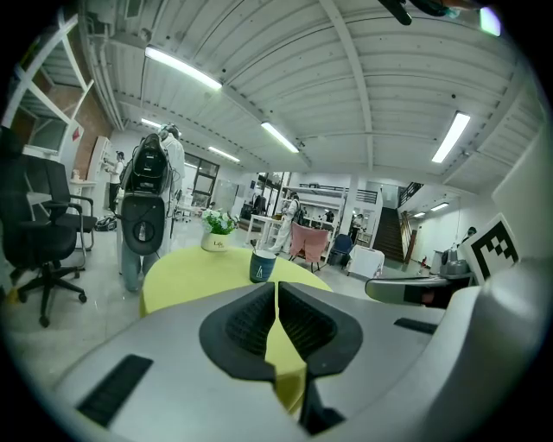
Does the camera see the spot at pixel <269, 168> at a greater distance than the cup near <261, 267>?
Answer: yes
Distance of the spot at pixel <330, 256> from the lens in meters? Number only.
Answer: 3.18
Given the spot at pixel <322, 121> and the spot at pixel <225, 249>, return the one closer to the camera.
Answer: spot at pixel <225, 249>
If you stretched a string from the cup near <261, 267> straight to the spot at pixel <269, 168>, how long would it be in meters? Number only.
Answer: 5.05
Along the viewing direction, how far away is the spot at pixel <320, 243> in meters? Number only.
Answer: 2.10
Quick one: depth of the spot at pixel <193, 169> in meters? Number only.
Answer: 4.29
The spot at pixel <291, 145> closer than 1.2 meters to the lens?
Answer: no
